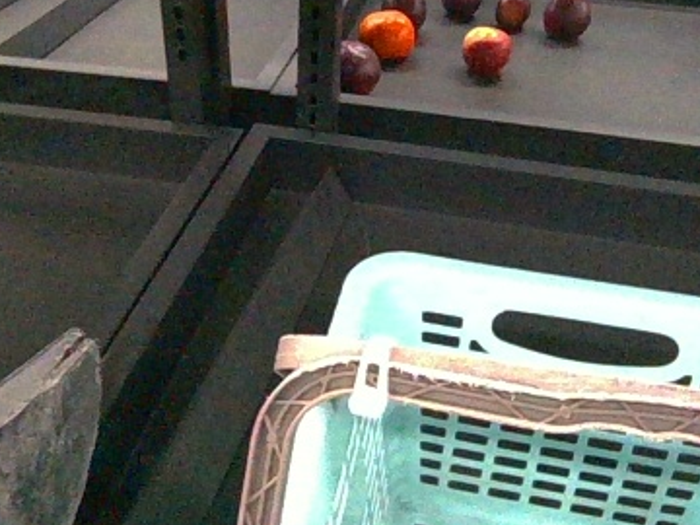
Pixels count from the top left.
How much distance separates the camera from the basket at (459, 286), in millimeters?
491mm.

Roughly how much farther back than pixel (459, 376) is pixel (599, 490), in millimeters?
249mm.

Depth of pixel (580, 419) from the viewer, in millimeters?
302mm.

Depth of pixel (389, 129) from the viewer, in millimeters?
972mm.

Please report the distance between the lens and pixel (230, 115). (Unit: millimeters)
987mm.

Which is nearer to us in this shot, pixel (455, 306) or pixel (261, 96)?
Pixel (455, 306).

